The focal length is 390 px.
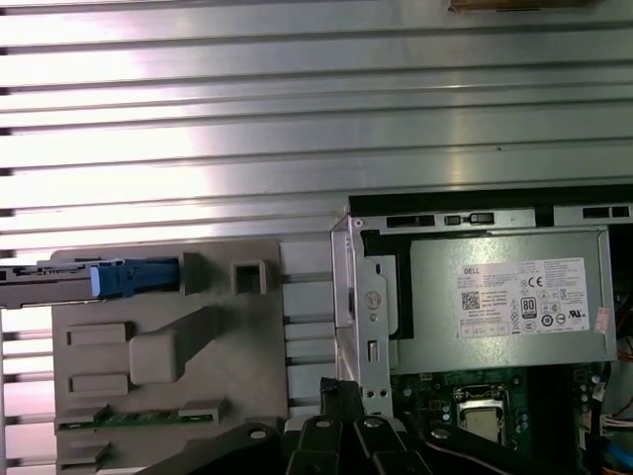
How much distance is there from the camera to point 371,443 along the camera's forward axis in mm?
99

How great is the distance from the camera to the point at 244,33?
0.386 m

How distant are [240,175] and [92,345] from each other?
212 millimetres

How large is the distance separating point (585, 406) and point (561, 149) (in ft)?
0.805

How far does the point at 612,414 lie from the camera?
0.352 m

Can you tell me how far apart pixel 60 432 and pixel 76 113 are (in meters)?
0.297

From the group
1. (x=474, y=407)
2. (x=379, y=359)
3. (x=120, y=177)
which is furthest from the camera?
(x=120, y=177)

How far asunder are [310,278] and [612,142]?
0.336 meters

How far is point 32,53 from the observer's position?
382 mm

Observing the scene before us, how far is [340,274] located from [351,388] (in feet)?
0.721

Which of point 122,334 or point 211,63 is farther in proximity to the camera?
point 211,63

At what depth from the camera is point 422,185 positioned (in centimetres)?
38.6

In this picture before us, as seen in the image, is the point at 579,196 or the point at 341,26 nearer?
the point at 579,196

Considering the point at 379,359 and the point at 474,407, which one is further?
the point at 474,407

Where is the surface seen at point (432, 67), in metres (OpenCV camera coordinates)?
(0.116, -0.175, 0.391)

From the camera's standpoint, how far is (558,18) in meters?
0.395

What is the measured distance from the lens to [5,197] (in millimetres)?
377

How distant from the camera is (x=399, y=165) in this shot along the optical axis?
0.386 m

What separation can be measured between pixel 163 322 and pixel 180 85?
23.1 cm

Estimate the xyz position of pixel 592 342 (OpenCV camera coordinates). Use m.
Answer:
(0.160, 0.058, 0.224)

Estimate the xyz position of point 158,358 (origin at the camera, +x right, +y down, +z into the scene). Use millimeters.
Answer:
(-94, 69, 231)

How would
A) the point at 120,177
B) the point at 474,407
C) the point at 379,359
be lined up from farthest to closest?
1. the point at 120,177
2. the point at 474,407
3. the point at 379,359

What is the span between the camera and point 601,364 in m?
0.362
